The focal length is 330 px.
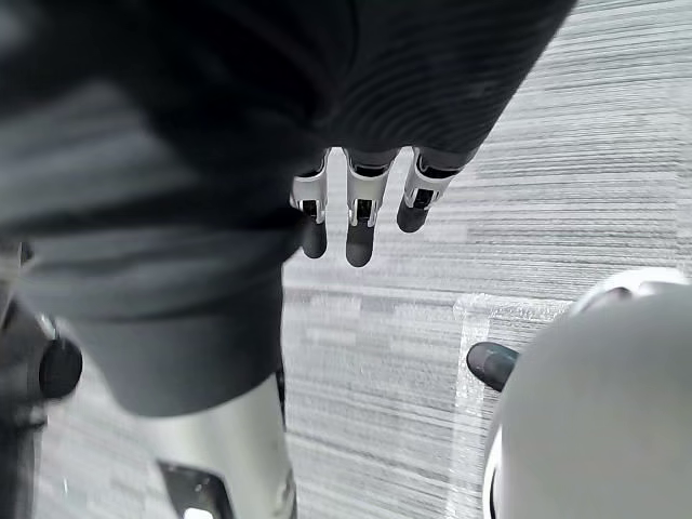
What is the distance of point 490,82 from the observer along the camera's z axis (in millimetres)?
69

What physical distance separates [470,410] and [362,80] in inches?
21.49

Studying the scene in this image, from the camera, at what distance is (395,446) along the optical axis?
54.0 centimetres

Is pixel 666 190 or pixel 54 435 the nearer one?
pixel 666 190

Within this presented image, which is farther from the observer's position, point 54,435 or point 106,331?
point 54,435

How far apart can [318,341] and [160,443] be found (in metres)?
0.565

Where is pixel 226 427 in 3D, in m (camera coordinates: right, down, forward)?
(-0.025, 0.035, 0.073)

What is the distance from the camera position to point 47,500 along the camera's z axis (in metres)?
0.901

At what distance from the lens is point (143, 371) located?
0.212 ft

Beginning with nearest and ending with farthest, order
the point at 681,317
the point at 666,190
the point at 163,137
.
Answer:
the point at 163,137
the point at 681,317
the point at 666,190

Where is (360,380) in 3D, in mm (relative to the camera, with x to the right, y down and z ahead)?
(42, 192, 581)

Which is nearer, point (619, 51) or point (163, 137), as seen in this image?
point (163, 137)

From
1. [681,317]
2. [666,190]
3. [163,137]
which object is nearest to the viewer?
[163,137]

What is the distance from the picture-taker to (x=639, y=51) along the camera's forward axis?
493mm

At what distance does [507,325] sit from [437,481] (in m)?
0.265

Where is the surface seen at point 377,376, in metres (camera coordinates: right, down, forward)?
(0.071, 0.182, 0.570)

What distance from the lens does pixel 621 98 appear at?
49.6cm

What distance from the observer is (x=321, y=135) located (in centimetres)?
6.4

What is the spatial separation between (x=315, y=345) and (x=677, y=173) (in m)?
0.621

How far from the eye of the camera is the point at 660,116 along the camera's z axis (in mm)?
470

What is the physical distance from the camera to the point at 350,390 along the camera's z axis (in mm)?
586

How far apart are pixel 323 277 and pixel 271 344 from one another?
57.1cm

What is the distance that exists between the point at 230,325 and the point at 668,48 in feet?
2.475
